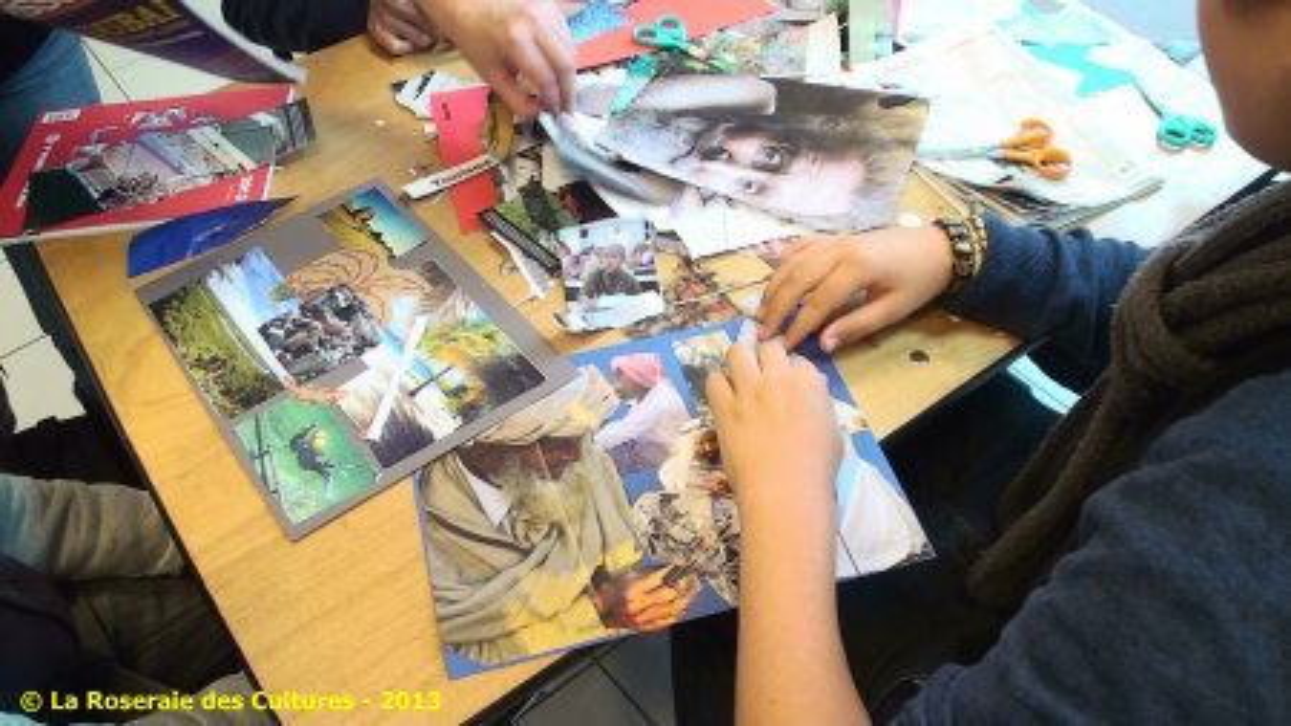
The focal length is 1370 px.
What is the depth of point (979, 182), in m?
1.23
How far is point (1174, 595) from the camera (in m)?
0.74
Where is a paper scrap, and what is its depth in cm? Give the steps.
Position in the image: (463, 147)
Opposite edges: (457, 90), (474, 231)
Size in pixels = √((474 − 457)² + (231 − 90)²) = 142 px
Real size ≈ 13.3 cm
Depth = focal length × real size ÷ size in pixels = 1370 × 13.3 ÷ 142 = 128.3 cm
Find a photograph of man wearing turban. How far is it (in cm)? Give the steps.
Position in the image: (540, 538)
Opposite edges: (532, 408), (549, 649)
Size in pixels = √((549 − 532)² + (649 − 408)²) = 242 px
Real size ≈ 17.5 cm
Depth = focal length × real size ÷ size in pixels = 1370 × 17.5 ÷ 242 = 99.1 cm
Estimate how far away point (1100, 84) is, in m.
1.33
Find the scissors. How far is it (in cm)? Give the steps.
Position in the image: (1019, 150)
Opposite edges: (925, 153), (1068, 153)
Size in pixels = 1068 − 925 = 143 px
Real size ≈ 13.1 cm
Depth = focal length × real size ÷ size in pixels = 1370 × 13.1 ÷ 143 = 125.5 cm
